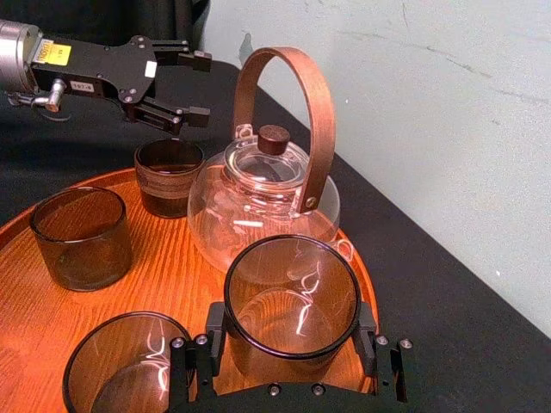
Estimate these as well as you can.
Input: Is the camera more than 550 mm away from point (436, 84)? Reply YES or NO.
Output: NO
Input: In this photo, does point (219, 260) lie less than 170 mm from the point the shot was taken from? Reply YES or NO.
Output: NO
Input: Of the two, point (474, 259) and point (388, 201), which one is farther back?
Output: Point (388, 201)
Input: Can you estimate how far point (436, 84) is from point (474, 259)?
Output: ~198 mm
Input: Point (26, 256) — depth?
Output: ~291 mm
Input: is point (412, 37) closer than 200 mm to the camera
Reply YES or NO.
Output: NO
